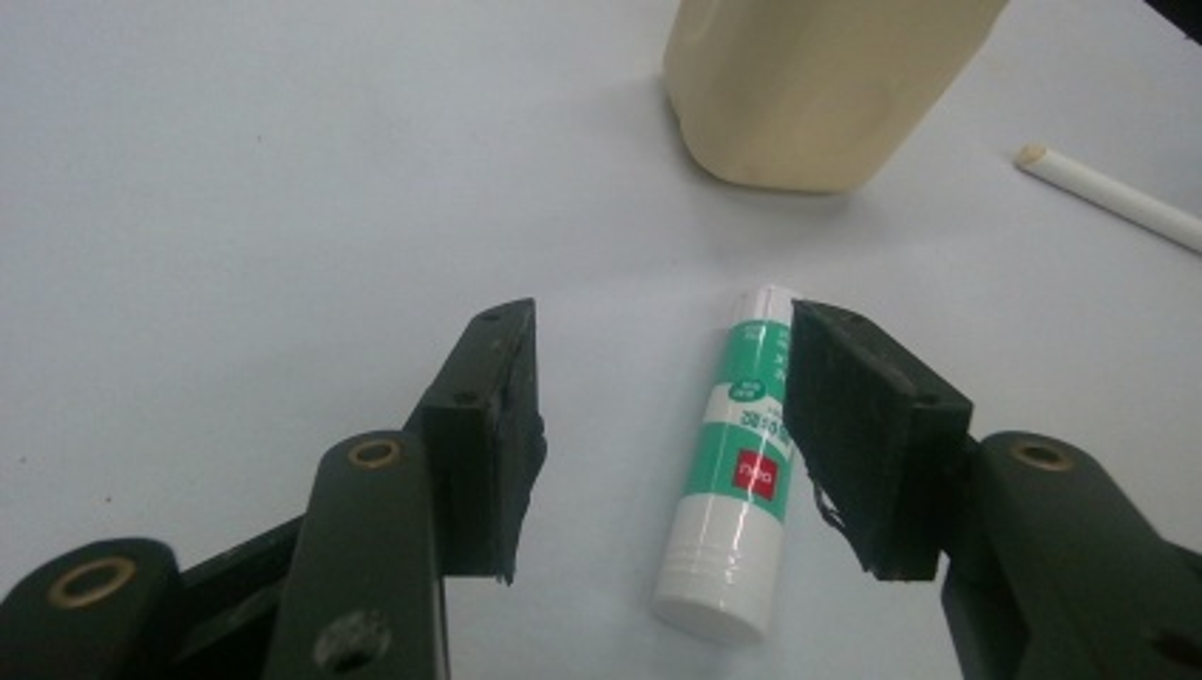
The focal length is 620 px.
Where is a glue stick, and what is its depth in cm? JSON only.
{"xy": [715, 585], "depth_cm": 13.3}
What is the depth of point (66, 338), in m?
0.149
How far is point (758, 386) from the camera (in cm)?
16.2
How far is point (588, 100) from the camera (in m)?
0.249
